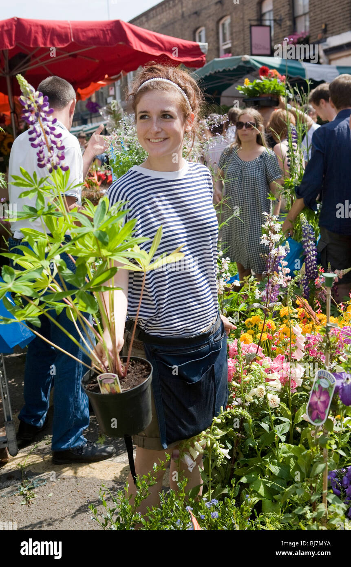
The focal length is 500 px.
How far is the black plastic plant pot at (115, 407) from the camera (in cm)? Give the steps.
Edge pixels: (130, 356), (130, 437)
True span ≈ 20.0 cm
Span in pixels = 437 − 356 = 81 px
Depth = focal length × true span / span in pixels = 500 × 20.0 / 81 = 123.5 cm
